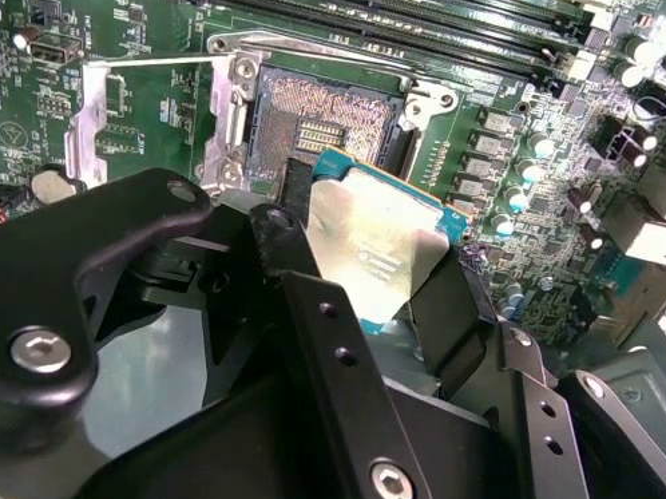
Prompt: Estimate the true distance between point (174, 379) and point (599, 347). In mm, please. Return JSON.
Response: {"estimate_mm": 206}

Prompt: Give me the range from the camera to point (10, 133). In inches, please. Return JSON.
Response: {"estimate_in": 9.1}

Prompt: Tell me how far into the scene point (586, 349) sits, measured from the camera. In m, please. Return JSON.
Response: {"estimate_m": 0.276}

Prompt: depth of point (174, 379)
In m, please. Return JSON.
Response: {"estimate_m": 0.222}

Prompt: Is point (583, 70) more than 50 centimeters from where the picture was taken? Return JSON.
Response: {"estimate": false}

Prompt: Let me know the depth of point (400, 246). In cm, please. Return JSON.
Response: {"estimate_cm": 14.3}

